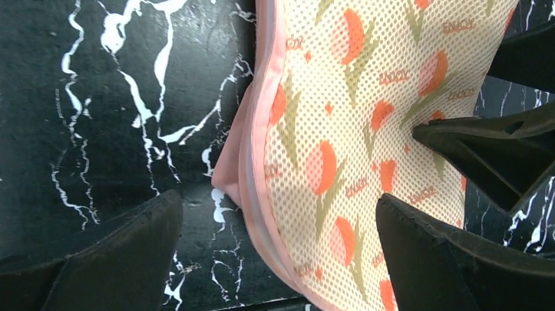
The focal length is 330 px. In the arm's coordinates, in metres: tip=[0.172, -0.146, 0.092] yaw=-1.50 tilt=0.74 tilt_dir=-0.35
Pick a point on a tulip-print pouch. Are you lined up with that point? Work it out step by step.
Tulip-print pouch: at (378, 41)
Spot straight below the gripper: (270, 191)
Offset right in the picture: about 0.073 m
Offset up in the picture: about 0.075 m
Picture right, in the arm's axes = (cos(yaw), sin(yaw)) = (cos(-1.50), sin(-1.50)) = (0.071, -0.997)
Picture up, in the arm's axes = (-sin(yaw), cos(yaw)) = (0.997, 0.071)
Move = offset right * picture right + offset up * picture up = 0.073 * (0.071, -0.997) + 0.075 * (0.997, 0.071) = (0.080, -0.067) m
Target = tip + move = (0.172, -0.146) + (0.080, -0.067) = (0.252, -0.213) m
Length of the move = sqrt(0.080^2 + (-0.067)^2) = 0.104 m
Lined up (within 0.02 m)? 0.104 >= 0.02, so no
